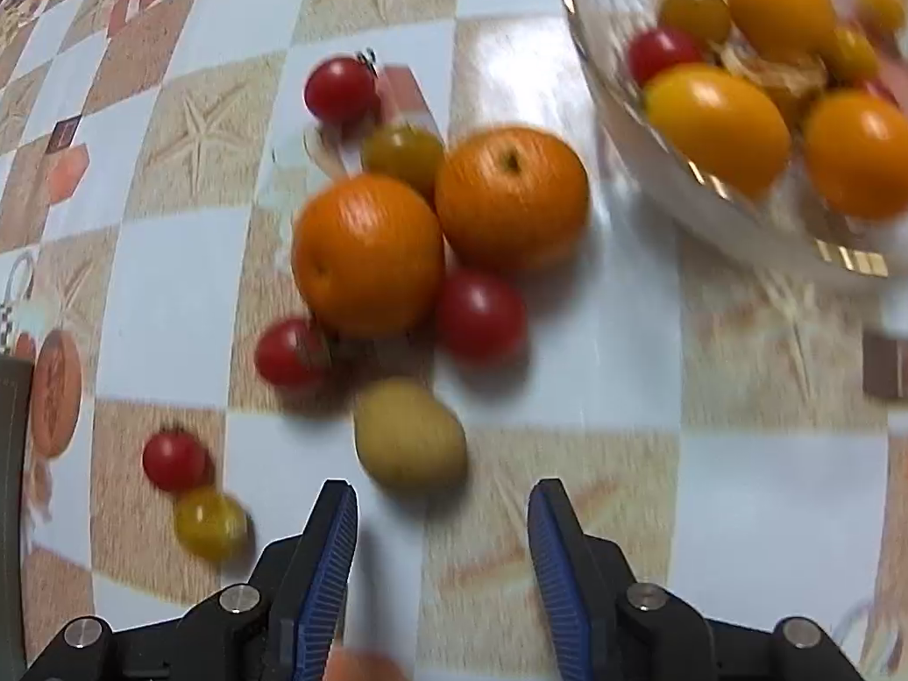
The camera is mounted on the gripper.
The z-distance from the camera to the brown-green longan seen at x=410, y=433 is 0.116 meters.
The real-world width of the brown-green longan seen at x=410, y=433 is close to 0.024 meters.
